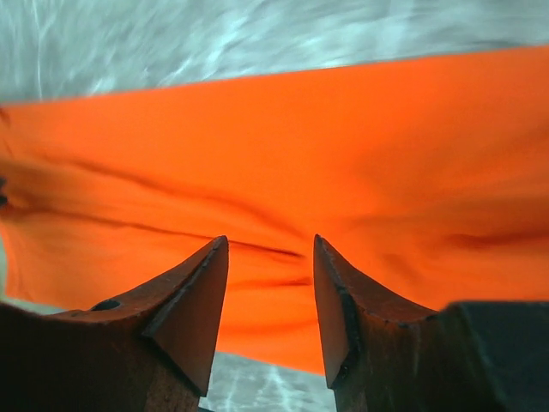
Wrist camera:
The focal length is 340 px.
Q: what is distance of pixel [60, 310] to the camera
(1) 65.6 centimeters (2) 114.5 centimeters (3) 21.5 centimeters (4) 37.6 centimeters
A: (4) 37.6 centimeters
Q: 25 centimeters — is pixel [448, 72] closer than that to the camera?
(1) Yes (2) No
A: (1) Yes
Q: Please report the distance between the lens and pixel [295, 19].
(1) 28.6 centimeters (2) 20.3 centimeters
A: (2) 20.3 centimeters
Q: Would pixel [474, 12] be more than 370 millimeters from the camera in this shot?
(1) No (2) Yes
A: (1) No
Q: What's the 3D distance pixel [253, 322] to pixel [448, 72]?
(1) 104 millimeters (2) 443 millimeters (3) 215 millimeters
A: (3) 215 millimeters
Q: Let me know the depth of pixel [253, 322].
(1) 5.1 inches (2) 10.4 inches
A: (2) 10.4 inches
